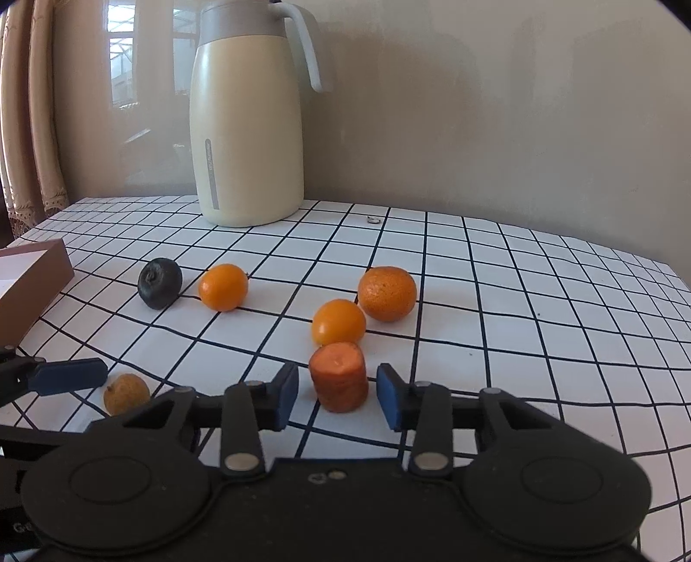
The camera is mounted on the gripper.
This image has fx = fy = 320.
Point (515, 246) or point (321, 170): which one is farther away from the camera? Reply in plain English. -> Point (321, 170) is the farther one.
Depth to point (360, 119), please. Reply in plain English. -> 0.369 m.
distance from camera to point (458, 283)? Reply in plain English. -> That's 0.259 m.
